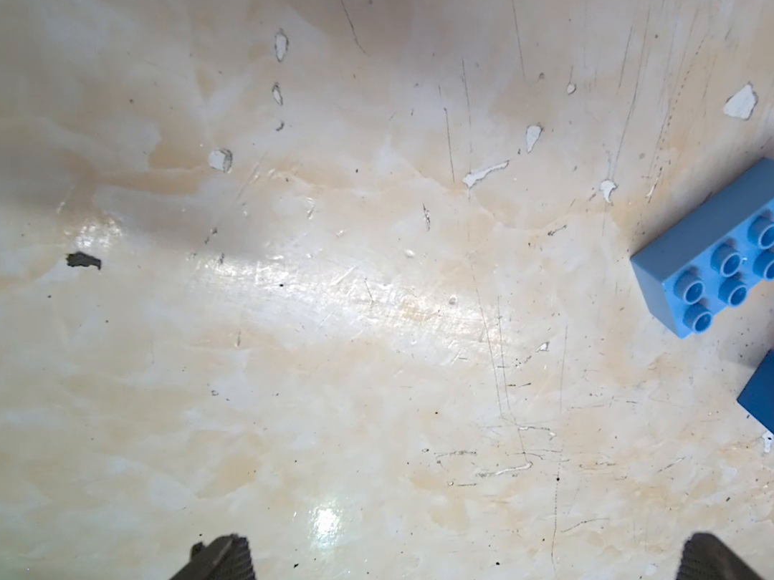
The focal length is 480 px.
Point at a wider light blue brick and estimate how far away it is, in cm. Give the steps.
Pixel: (733, 243)
Edges: (701, 204), (759, 282)
Span in the image = √((759 − 701)² + (282 − 204)²) = 97 px
Real span ≈ 3.6 cm
Depth = focal length × real span / span in the image = 480 × 3.6 / 97 = 17.8 cm
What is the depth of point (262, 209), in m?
0.133
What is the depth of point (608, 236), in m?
0.176
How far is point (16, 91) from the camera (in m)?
0.105
